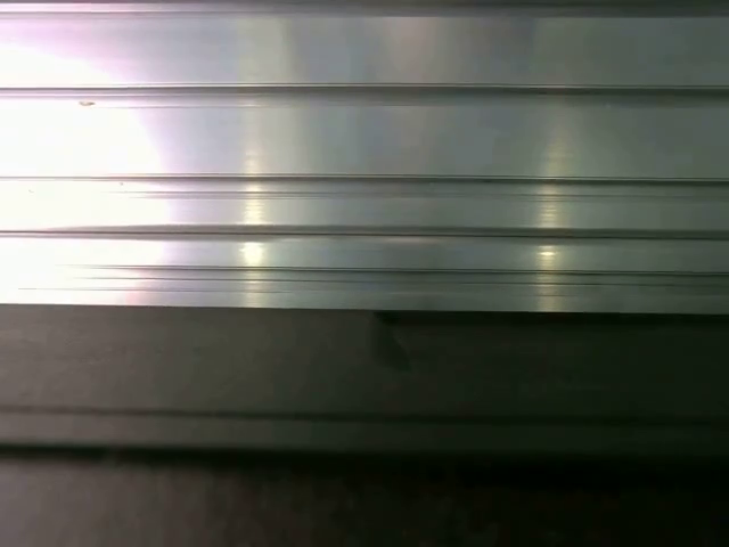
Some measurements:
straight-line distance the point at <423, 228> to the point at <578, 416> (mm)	113
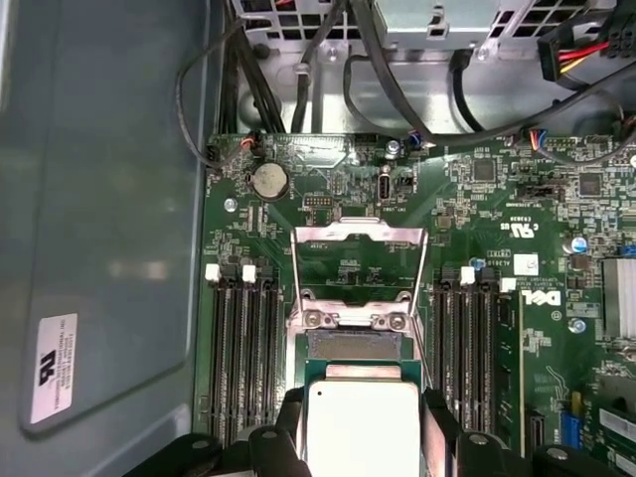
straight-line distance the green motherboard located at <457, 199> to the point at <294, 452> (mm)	171
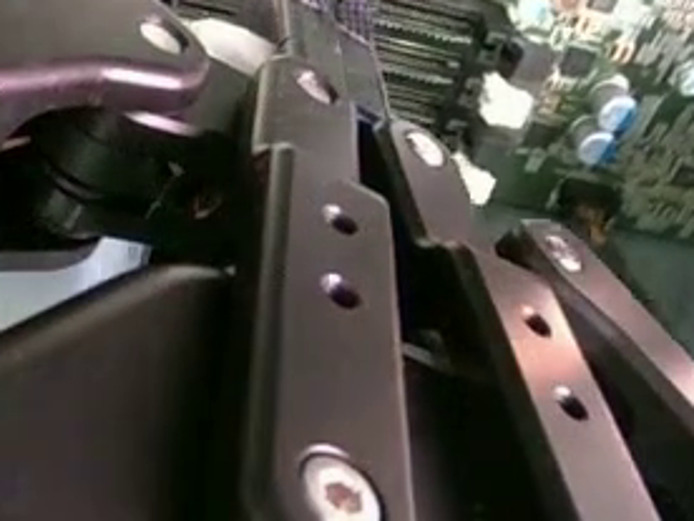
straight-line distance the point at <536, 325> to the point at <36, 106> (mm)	58
